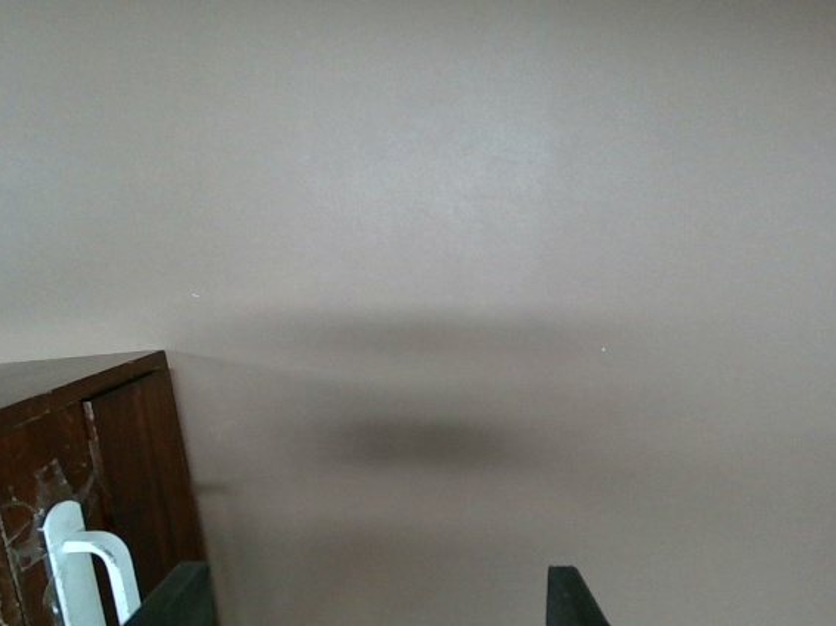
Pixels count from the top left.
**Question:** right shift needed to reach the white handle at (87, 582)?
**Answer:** no

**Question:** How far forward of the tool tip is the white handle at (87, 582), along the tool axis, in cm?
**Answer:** About 17 centimetres.

